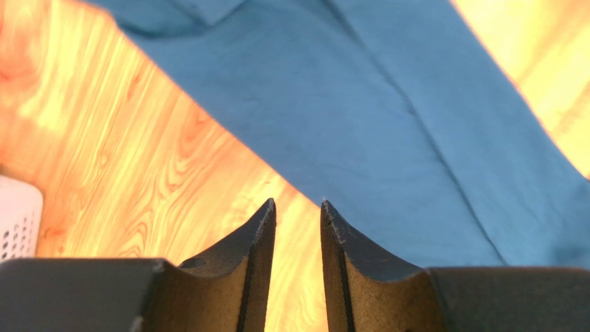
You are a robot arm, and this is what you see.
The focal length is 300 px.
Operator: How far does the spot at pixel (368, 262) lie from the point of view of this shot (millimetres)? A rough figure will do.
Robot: 77 mm
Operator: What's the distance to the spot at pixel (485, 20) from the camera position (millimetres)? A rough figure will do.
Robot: 266 mm
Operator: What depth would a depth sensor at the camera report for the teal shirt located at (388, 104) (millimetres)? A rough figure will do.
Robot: 284 mm
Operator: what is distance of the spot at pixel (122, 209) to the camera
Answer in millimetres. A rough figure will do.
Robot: 309 mm
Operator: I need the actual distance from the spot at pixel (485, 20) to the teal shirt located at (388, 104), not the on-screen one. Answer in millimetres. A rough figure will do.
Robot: 111 mm
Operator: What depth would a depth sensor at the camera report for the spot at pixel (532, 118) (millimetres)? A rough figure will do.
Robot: 289 mm
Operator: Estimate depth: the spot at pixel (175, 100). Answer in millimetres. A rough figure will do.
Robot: 282 mm
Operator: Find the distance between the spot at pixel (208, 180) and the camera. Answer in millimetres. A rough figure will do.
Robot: 302 mm
